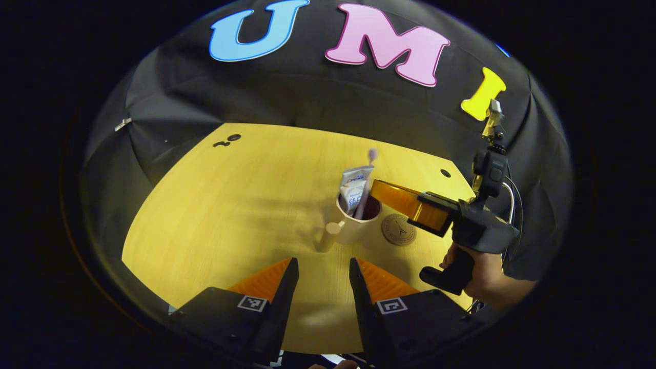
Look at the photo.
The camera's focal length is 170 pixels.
(1) Calculate the distance from pixel <290, 129> to pixel <395, 257>. [inches] Digits only.
Solution: 23
(2) What's the depth to pixel <395, 257> (inches)? Digits only.
Solution: 11
(3) Pixel <290, 129> nearer to the lens than pixel <430, 245>? True or false?
Solution: False.
